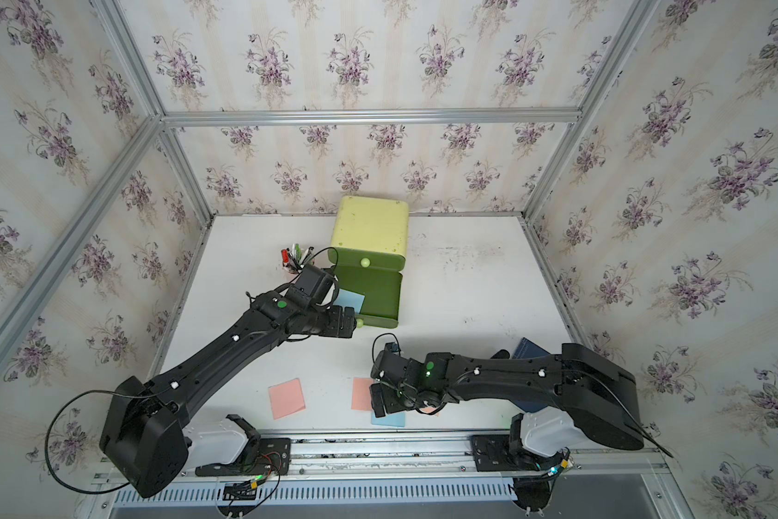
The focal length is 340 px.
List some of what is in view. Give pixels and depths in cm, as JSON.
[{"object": "yellow green drawer cabinet", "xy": [369, 234], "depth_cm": 89.0}]
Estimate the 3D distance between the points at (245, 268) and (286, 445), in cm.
53.4
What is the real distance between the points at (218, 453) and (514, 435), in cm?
55.6
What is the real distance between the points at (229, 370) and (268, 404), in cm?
31.0
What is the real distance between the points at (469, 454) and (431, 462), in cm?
9.0
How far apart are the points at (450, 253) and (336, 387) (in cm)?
56.7
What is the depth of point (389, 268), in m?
0.872
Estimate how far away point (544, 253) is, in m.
1.186
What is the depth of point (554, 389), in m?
0.447
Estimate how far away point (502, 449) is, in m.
0.755
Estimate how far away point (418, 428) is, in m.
0.794
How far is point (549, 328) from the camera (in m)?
0.954
